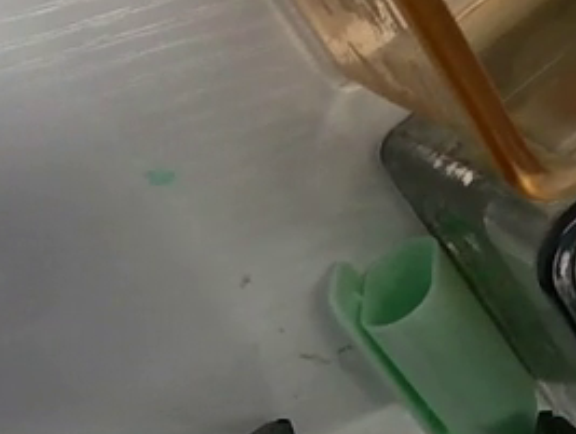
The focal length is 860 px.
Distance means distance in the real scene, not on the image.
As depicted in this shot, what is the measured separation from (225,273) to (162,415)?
0.028 m

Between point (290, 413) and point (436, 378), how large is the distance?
33 millimetres

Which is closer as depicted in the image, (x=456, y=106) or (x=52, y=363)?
(x=456, y=106)

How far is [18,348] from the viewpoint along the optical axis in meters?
0.143

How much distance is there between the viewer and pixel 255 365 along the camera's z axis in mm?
153

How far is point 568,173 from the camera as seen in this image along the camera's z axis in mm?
81

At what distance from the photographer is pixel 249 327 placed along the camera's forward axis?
151mm

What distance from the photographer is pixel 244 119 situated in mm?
143

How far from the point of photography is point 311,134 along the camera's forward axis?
0.481ft

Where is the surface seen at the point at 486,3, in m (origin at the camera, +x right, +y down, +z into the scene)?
(0.032, -0.034, 0.139)

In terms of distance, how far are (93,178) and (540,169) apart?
8.0 cm

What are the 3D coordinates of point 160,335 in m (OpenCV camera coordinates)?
(-0.021, 0.020, 0.148)

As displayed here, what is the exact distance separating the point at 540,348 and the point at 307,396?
46mm

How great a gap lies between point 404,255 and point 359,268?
0.41 inches

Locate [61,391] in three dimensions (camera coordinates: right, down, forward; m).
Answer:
(-0.037, 0.029, 0.146)

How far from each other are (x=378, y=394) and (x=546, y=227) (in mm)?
84

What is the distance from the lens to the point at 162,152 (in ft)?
0.464

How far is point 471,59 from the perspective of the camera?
7.5 cm

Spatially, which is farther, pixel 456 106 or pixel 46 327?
pixel 46 327

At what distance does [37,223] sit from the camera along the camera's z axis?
139 mm
